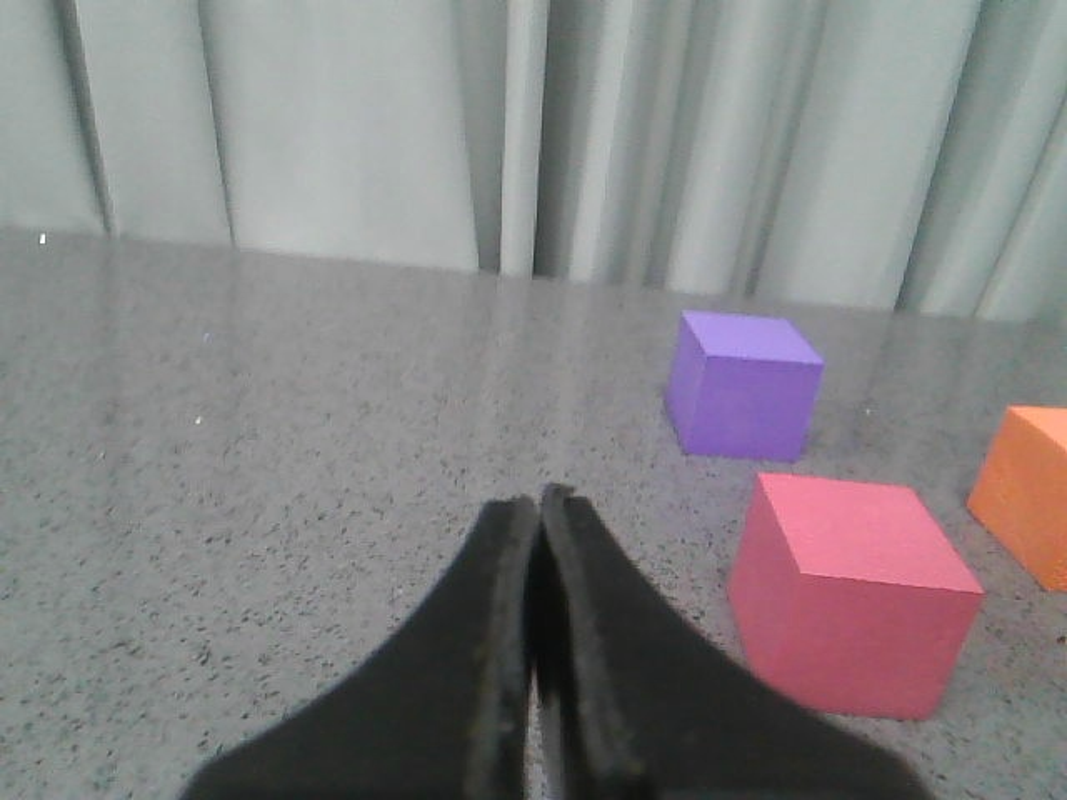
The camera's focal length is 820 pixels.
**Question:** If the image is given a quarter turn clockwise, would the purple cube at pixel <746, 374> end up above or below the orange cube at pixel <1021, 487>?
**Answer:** Above

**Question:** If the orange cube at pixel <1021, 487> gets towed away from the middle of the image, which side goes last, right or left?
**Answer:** Left

